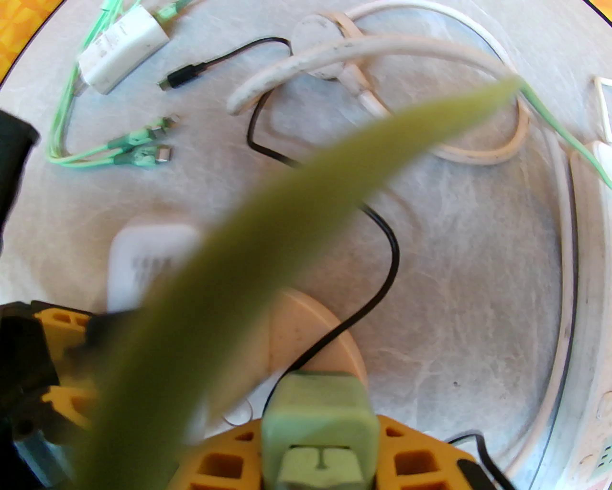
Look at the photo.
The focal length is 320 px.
Question: At what distance from the camera does point (99, 31) appear?
Answer: Approximately 16.1 centimeters.

Question: At what distance from the camera does point (523, 37) appear?
Answer: Approximately 14.5 centimeters.

Question: At what distance from the camera does point (159, 218) appear?
Answer: Approximately 15.1 centimeters.

Question: At what distance from the camera does point (321, 385) appear?
Answer: Approximately 8.2 centimeters.

Question: At what distance from the camera does point (38, 260) appear?
Answer: Approximately 15.8 centimeters.

Question: At what distance from the camera does point (521, 390) appear?
Answer: Approximately 13.4 centimeters.

